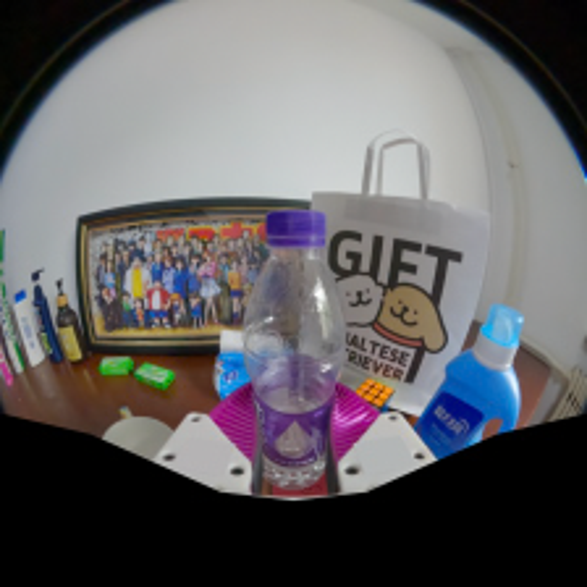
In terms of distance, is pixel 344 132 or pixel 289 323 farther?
pixel 344 132

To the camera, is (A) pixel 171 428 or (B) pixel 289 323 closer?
(B) pixel 289 323

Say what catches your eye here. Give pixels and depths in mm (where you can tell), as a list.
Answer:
- blue bottle (478, 389): 165 mm
- clear plastic water bottle (294, 341)
- colourful cube (370, 394): 311 mm

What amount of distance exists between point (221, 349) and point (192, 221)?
0.290 m

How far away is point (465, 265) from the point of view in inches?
9.33

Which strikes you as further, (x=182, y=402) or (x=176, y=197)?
(x=176, y=197)

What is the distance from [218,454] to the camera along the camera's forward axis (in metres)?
0.065

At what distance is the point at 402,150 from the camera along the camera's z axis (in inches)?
22.80

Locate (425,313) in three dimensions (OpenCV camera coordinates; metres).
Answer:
(0.185, 0.030, 0.286)

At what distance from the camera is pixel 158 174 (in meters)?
0.425

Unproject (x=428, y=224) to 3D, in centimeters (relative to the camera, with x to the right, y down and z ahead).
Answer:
(18.0, -9.2, 26.1)

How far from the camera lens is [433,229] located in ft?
0.847

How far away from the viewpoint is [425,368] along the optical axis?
29.6 centimetres

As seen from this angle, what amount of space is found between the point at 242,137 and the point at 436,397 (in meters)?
0.645

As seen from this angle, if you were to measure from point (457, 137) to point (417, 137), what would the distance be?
0.324m

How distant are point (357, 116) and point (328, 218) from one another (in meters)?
0.450

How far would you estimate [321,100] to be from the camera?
1.555 ft

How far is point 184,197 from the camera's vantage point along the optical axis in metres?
0.463
